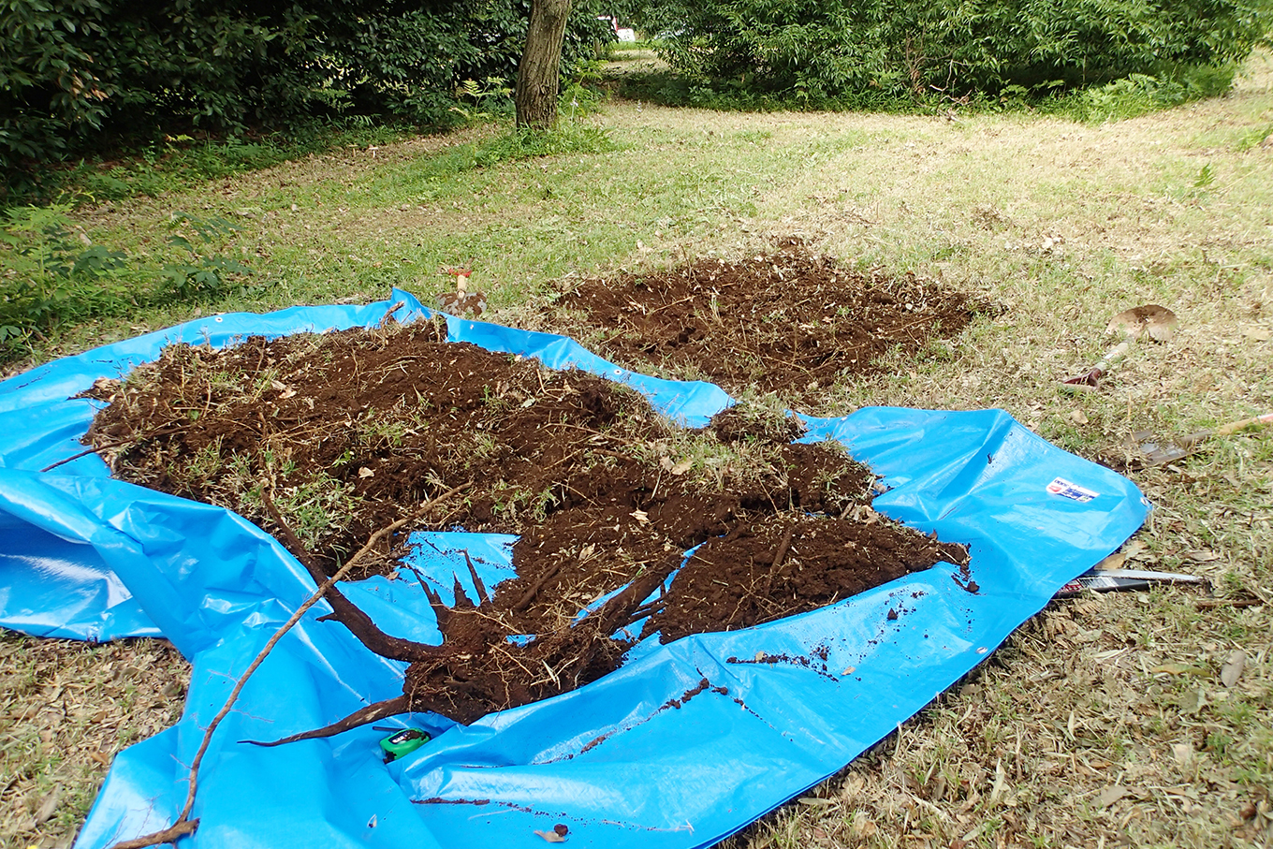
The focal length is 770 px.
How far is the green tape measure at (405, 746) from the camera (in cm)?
194.0
